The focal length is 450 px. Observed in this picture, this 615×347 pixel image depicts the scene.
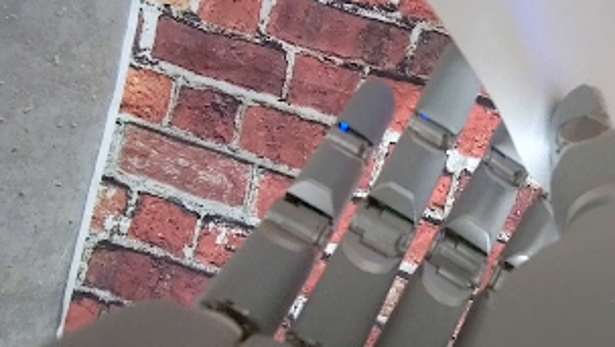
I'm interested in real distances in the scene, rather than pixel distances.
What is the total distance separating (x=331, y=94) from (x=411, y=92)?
100mm

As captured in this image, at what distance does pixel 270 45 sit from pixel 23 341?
1.509 feet

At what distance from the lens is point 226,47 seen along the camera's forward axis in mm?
665

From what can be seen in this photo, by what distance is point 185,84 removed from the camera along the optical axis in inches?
26.69

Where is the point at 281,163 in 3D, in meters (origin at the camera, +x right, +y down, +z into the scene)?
(-0.026, -0.009, 0.612)

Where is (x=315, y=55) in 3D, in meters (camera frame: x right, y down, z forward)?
(0.018, -0.131, 0.616)

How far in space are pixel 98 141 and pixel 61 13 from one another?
0.464 ft

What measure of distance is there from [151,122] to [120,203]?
10.5cm

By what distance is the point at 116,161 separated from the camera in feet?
2.292

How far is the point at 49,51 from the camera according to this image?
0.628m

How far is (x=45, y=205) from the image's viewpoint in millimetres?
660

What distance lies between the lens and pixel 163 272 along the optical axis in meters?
0.654

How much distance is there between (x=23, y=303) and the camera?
66.3 cm

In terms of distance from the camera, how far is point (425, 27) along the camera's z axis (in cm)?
56.2

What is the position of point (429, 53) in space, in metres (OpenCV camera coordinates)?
(0.148, -0.133, 0.555)

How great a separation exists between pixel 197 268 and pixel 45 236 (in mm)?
175

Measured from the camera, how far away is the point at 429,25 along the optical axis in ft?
1.839

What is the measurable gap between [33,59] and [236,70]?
0.197 m
